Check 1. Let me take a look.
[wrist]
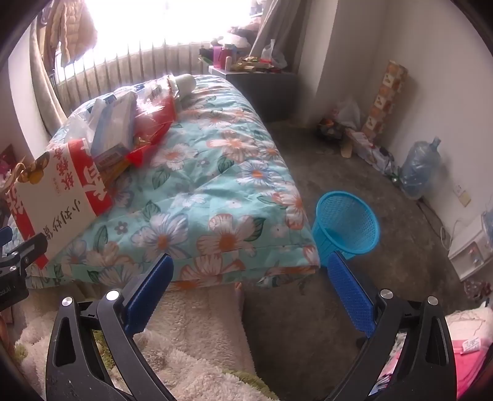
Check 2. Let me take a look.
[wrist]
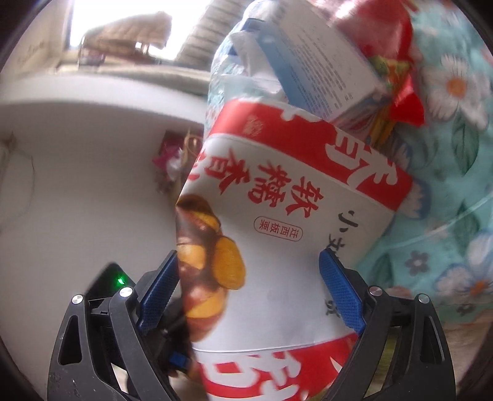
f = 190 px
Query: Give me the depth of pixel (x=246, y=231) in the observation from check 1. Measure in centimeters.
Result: 23.5 centimetres
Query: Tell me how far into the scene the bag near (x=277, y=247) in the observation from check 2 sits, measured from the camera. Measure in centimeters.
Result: 11.2 centimetres
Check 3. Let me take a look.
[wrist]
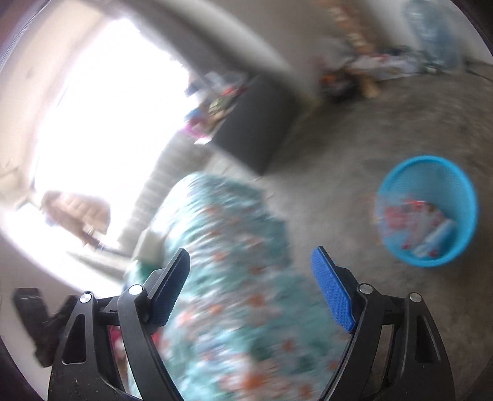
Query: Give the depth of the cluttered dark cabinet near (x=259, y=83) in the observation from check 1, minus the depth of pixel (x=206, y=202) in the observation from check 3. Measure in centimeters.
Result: 75.9 centimetres
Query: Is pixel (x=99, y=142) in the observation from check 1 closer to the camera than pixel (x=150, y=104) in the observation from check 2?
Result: yes
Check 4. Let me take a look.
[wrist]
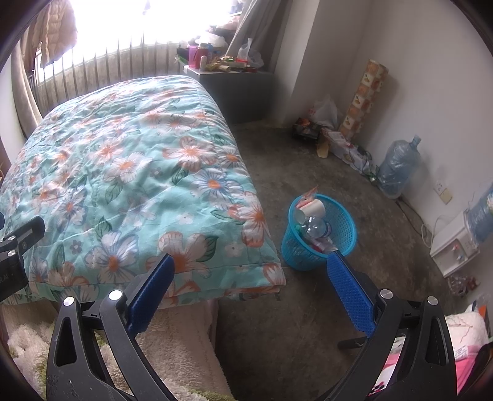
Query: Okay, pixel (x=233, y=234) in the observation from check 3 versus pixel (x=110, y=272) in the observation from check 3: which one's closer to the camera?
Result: pixel (x=233, y=234) in the observation from check 3
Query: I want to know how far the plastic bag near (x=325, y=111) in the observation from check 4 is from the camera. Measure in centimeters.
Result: 141.5 centimetres
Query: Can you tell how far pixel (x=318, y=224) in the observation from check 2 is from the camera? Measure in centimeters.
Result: 11.6 centimetres
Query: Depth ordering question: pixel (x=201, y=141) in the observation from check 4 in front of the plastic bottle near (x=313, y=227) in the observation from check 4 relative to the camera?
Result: yes
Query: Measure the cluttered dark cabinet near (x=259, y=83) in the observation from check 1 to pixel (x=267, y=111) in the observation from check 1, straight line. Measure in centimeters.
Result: 26.4 centimetres
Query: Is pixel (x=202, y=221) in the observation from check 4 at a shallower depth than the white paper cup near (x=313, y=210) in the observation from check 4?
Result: yes
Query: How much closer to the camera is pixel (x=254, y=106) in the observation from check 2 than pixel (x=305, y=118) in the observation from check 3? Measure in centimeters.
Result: 109.6 centimetres
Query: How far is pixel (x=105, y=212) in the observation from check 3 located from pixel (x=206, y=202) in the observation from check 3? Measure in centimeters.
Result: 223.6 centimetres
